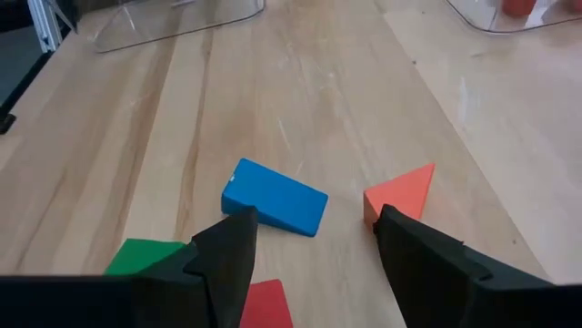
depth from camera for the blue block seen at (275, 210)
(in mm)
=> 172 mm
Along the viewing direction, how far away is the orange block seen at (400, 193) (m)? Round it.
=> 0.15 m
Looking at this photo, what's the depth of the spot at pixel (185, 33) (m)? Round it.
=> 0.36 m
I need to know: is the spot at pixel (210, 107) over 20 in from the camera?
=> No
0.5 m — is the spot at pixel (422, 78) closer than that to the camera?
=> Yes
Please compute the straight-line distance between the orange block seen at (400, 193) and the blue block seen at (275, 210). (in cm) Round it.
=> 7 cm
